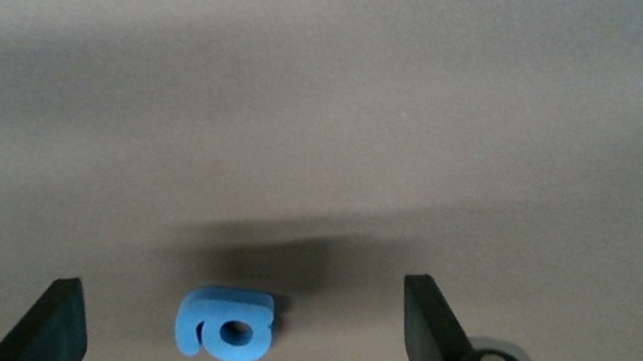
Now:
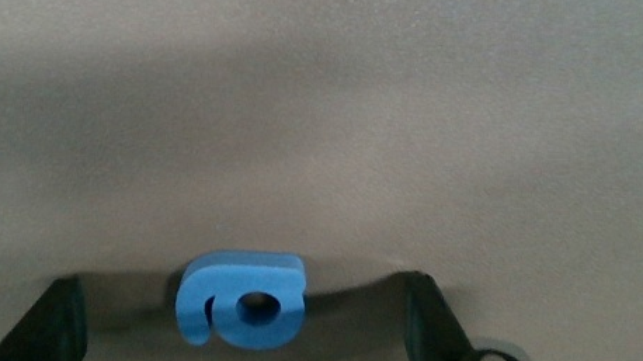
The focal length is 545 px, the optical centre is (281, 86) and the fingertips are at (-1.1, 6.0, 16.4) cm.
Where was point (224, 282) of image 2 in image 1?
[211, 312]
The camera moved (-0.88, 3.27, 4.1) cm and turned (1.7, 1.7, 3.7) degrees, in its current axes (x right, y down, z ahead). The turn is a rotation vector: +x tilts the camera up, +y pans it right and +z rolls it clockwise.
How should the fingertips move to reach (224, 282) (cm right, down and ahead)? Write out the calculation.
Same point in image 1: (211, 312)
Lens distortion: small
Without the rotation = (211, 312) rotated by (-1.7, -1.7, -3.7) degrees = (209, 337)
Disparity in y = 337 - 282 = 55 px
Pixels from centre = 337 - 86 = 251 px
Depth = (focal length × move down - pixels from centre × move ahead) / disparity = (545 × 3.27 - 251 × 4.1) / 55 = (1782.15 - 1029.1) / 55 = 753.05 / 55 = 13.7 cm
Right of the camera = (x - centre x) × depth / focal length = (224 - 281) × 13.7 / 545 = -1.4 cm
Down from the camera = (y - centre y) × depth / focal length = (282 - 86) × 13.7 / 545 = 4.9 cm
From the fingertips = (right, down, depth) - fingertips = (-1.4, 4.9, 13.7) - (-1.1, 6.0, 16.4) = (-0.3, -1.1, -2.7) cm
If I closed now, would that point be between the fingertips? maybe
